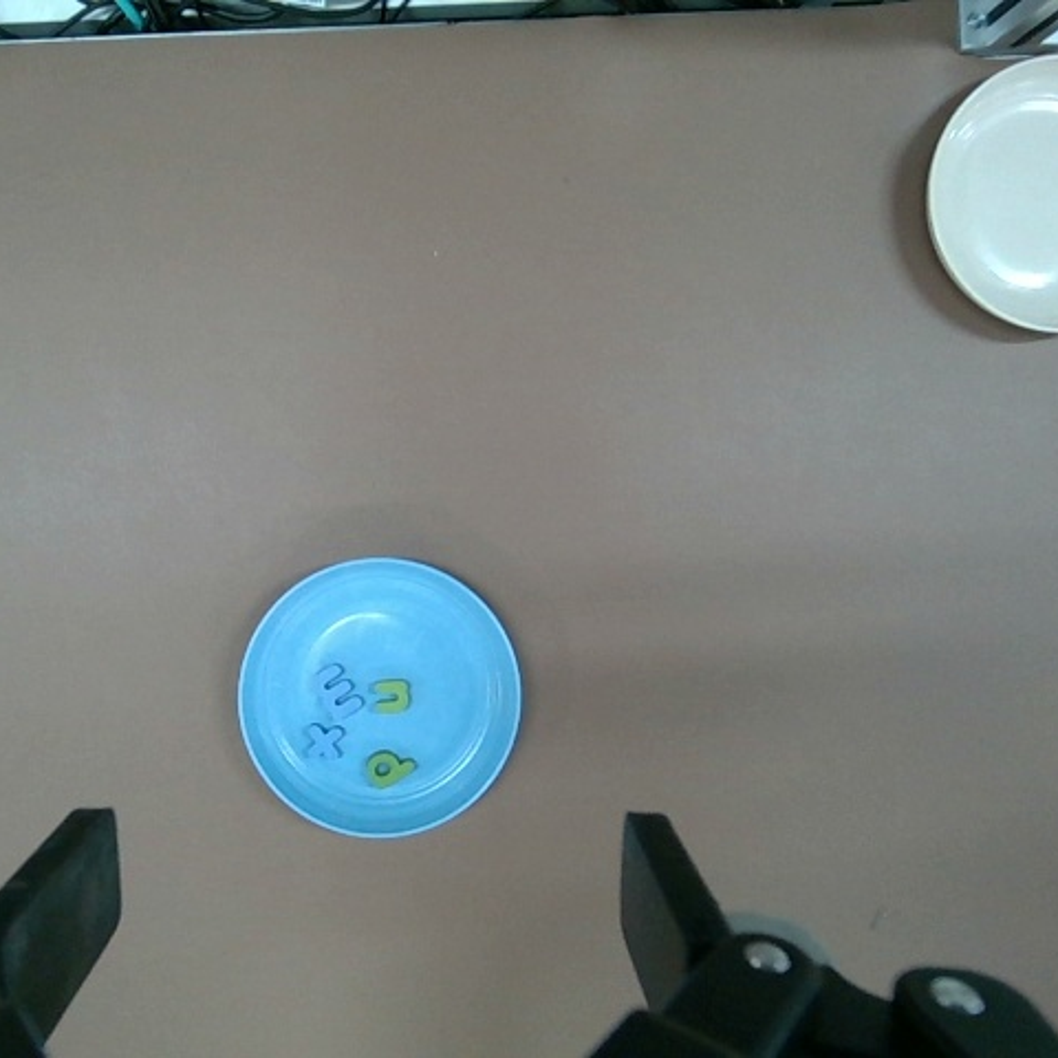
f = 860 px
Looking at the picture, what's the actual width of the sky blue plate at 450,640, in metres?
0.200 metres.
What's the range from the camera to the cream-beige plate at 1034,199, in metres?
0.636 metres.
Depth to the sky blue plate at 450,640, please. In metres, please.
0.625 metres.
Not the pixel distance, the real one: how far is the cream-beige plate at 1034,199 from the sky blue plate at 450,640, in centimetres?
54.9 centimetres.
